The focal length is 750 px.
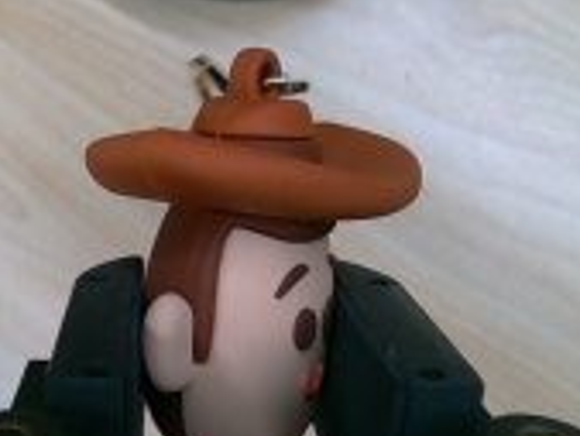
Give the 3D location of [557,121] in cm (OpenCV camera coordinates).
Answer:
(9.5, -3.4, 29.4)

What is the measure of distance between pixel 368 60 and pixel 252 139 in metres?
0.202

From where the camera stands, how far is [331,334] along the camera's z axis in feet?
0.326

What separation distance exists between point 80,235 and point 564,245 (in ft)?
0.582

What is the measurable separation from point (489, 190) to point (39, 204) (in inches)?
6.48

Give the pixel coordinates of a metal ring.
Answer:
(290,87)

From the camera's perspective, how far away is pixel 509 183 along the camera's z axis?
29.0 cm

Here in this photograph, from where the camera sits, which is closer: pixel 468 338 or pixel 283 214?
pixel 283 214

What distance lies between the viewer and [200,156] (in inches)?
3.38

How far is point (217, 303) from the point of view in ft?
0.292

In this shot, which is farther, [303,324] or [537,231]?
[537,231]

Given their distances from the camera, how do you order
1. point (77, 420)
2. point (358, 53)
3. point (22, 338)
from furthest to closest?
point (358, 53) > point (22, 338) > point (77, 420)

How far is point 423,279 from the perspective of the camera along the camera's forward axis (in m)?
0.284

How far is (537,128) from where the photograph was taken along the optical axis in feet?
0.960

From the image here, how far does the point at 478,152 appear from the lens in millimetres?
289

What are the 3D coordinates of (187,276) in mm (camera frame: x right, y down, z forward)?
(-13, 7, 90)

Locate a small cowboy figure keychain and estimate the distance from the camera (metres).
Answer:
(238, 348), 0.089 metres

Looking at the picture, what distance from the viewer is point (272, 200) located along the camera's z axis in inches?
3.42

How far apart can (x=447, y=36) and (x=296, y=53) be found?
55mm
